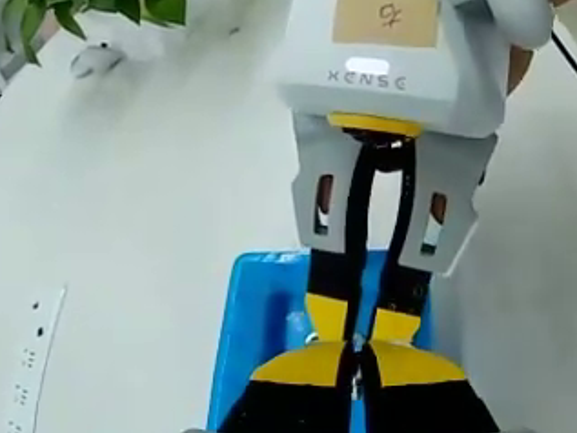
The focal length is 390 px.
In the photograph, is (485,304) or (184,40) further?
(184,40)

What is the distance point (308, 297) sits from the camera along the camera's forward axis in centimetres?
17.9

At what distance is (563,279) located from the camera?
22.4 cm

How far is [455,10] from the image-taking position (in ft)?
0.255

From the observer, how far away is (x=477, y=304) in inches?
9.39

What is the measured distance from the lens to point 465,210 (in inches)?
5.75

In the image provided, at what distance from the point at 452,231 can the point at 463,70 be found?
3.49 inches

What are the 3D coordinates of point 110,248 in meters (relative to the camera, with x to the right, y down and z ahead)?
(-0.182, 0.036, 0.361)

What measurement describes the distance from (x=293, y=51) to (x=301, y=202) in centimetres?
9.2

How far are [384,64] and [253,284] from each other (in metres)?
0.199

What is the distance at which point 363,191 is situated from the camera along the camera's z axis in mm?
170

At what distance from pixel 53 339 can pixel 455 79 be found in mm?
397

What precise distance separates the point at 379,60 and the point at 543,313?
231 millimetres

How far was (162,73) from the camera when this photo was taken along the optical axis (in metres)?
0.526

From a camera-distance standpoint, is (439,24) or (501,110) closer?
(439,24)

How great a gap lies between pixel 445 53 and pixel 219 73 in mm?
451

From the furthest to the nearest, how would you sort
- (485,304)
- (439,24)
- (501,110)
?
(485,304), (501,110), (439,24)

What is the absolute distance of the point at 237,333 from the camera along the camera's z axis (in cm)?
23.3

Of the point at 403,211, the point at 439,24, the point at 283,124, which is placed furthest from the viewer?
the point at 283,124

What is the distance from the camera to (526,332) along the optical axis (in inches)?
8.50

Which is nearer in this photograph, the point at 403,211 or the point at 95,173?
the point at 403,211

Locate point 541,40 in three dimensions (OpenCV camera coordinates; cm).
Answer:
(6.3, -4.4, 7.4)

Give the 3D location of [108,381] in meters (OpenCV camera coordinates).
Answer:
(-0.157, 0.141, 0.281)
